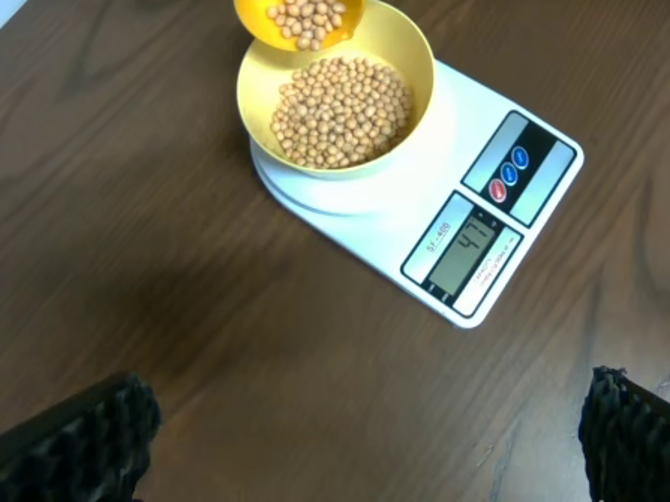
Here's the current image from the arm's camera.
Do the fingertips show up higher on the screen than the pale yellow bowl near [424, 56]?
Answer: No
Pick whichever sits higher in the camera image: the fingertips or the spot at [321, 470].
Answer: The fingertips
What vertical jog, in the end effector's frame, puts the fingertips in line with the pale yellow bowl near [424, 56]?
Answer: Up 3.9 cm
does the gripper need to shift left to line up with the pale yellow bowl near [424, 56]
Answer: No
